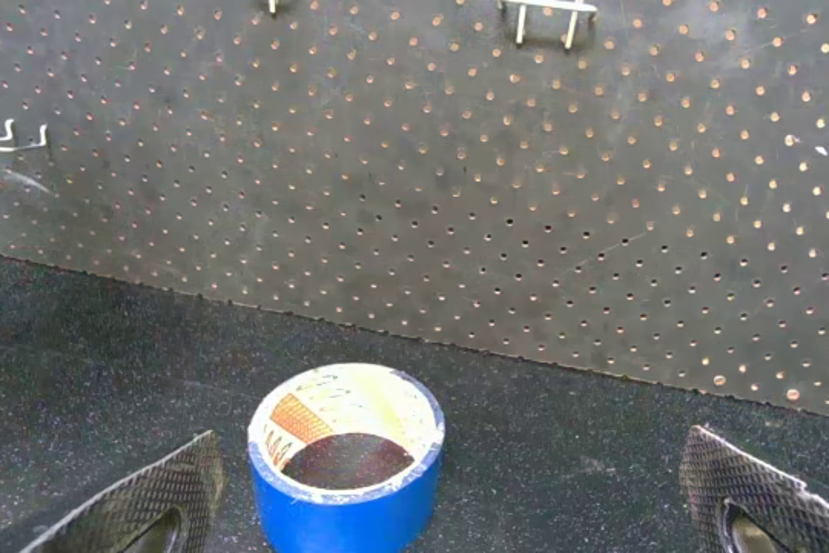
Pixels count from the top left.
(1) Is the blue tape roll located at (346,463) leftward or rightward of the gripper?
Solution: Left
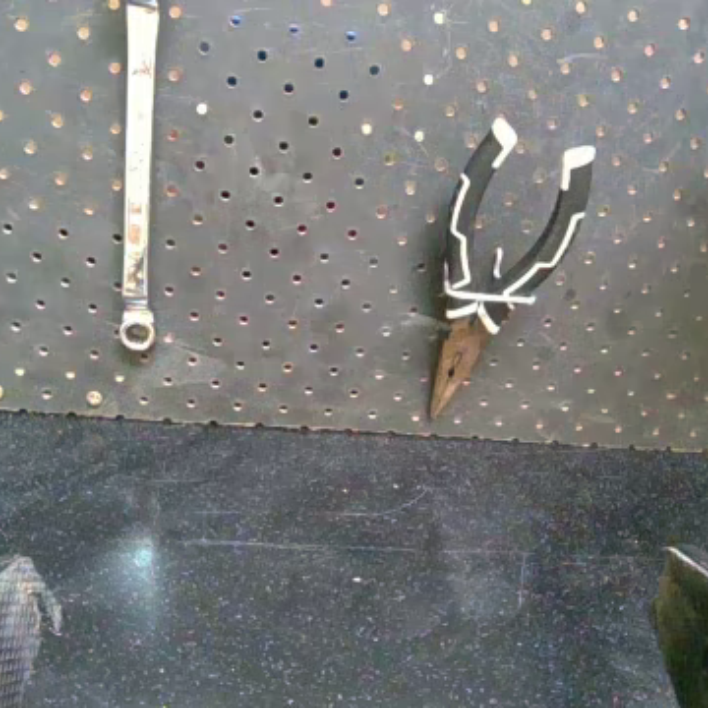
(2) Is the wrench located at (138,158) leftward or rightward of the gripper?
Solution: Left
